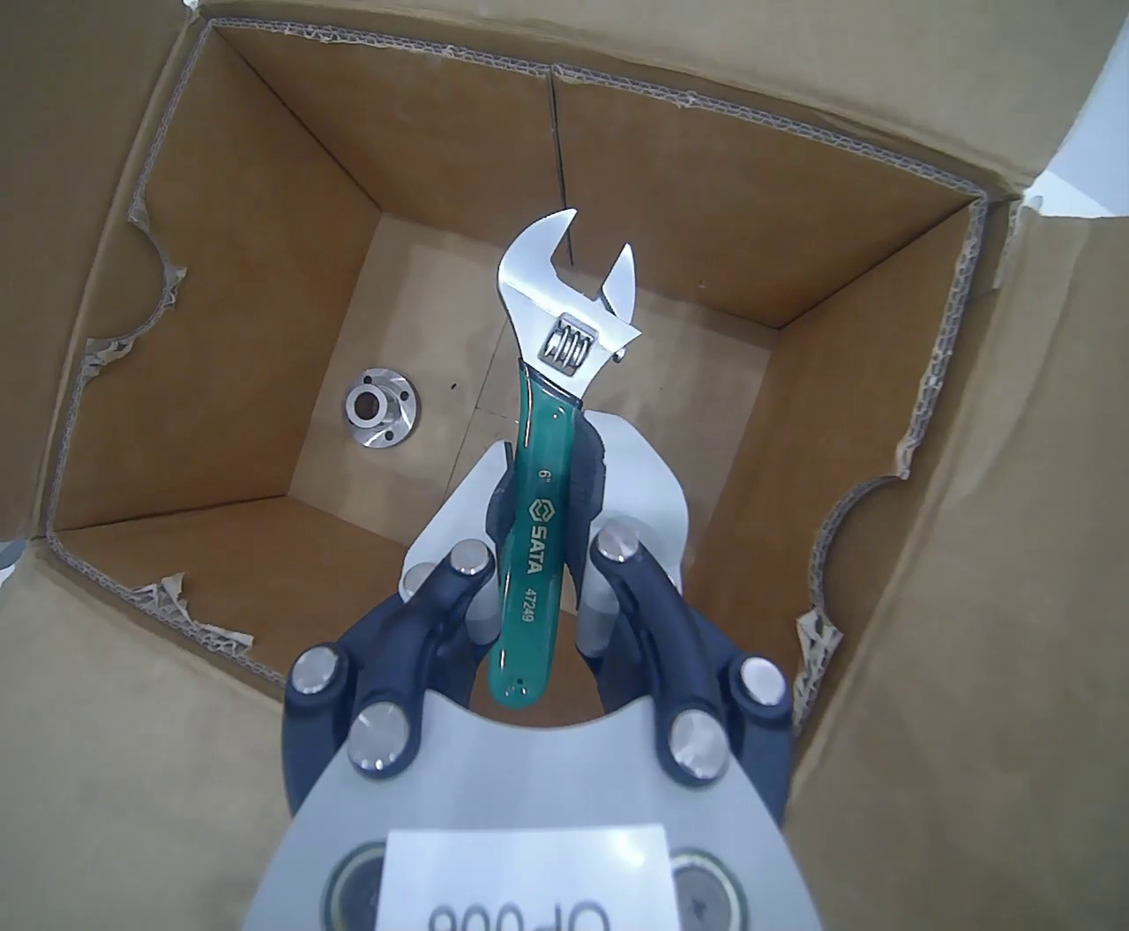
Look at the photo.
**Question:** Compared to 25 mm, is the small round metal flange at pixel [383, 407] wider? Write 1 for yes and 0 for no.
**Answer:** 1

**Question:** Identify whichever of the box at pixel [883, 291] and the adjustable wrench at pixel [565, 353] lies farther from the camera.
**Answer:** The box

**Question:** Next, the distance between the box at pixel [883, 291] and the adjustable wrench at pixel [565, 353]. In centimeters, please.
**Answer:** 14.2 cm

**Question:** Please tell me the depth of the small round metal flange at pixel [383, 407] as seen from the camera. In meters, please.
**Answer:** 0.282 m

